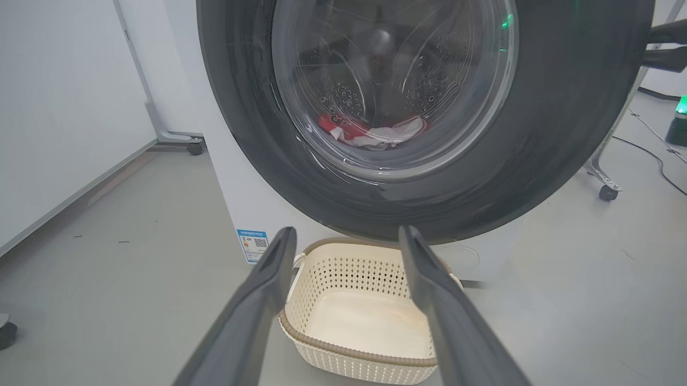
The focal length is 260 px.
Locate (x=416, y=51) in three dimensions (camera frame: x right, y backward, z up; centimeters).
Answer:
(9.3, -33.8, 19.9)

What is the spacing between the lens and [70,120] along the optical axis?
0.72 m

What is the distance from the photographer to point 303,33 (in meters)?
0.31

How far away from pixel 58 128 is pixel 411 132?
954 mm

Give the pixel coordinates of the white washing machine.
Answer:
(225,177)

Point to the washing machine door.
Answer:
(564,133)

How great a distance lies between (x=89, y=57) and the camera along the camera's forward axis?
29.19 inches

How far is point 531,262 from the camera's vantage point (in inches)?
28.95

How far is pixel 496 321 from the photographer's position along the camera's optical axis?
56.7cm

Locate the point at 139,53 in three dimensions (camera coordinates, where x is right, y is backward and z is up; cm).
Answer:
(-71.6, -88.2, 52.7)

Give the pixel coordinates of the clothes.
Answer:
[370, 133]

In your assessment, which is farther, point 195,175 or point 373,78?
point 195,175

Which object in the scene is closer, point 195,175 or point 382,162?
point 382,162

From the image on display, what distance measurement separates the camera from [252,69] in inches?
11.85

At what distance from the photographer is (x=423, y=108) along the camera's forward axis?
0.38 metres

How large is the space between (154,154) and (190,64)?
2.697 feet

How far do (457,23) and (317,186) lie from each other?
10.15 inches

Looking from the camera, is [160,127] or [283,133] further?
[160,127]

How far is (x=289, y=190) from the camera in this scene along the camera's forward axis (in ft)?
1.17

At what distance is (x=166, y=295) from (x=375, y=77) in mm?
561
